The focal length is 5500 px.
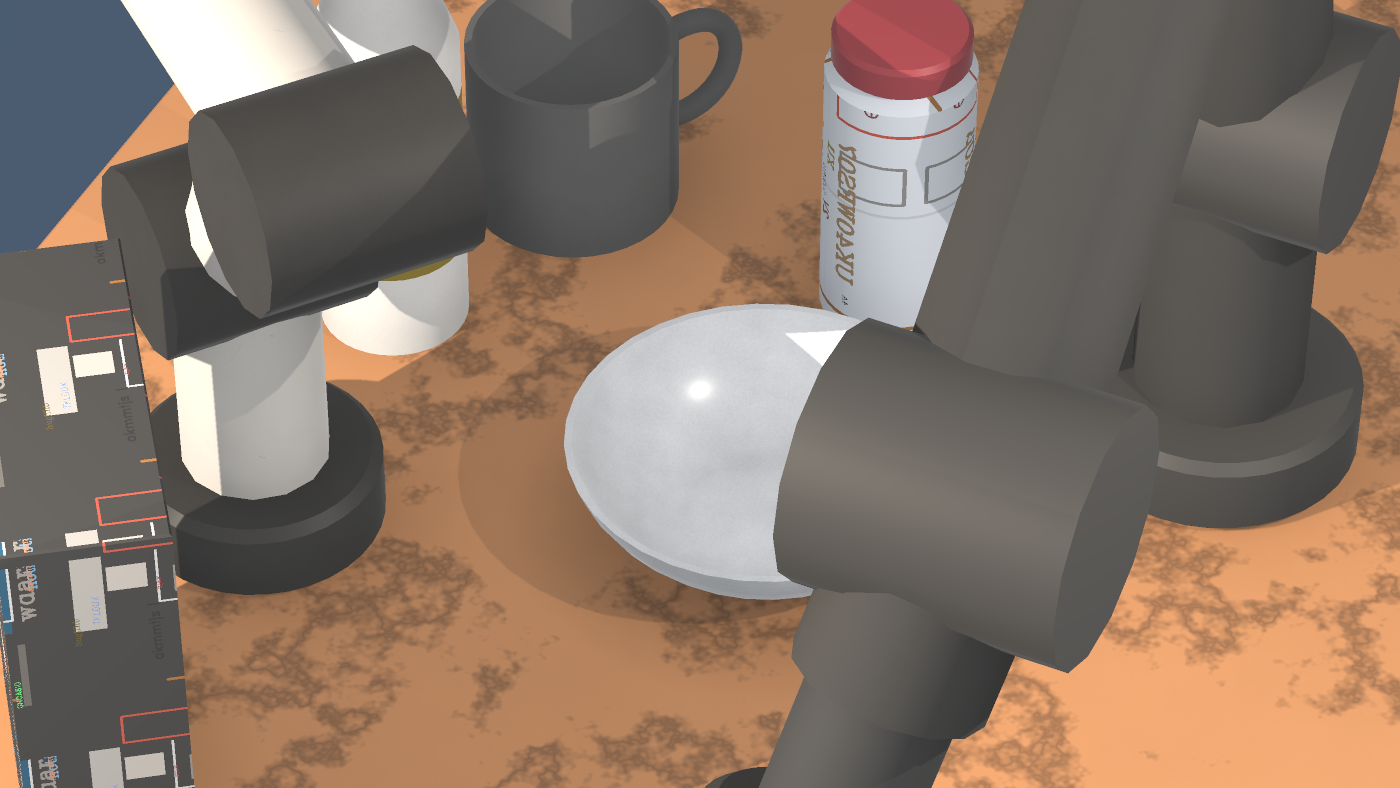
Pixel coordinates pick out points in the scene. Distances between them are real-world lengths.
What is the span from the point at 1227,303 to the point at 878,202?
154 mm

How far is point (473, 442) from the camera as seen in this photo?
7.107 ft

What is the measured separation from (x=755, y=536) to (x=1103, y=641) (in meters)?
0.14

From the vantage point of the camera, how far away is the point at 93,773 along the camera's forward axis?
6.213 ft

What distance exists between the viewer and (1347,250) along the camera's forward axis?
7.385ft

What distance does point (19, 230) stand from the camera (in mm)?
3006

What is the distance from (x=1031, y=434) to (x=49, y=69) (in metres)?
1.39

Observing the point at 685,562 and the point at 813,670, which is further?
the point at 685,562

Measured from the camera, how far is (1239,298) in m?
2.08

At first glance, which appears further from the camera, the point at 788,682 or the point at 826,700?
the point at 788,682

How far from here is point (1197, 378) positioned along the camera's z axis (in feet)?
6.92

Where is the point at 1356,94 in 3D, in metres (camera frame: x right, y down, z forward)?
(0.240, -0.110, 2.012)

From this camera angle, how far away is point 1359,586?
210.8 centimetres

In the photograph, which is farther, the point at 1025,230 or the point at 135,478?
the point at 135,478

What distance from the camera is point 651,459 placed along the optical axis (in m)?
2.15

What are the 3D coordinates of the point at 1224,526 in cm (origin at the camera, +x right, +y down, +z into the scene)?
(20.3, 5.1, 212.6)

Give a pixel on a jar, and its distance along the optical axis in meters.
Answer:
(892, 151), 2.132 meters

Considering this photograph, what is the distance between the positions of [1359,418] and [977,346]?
18.37 inches
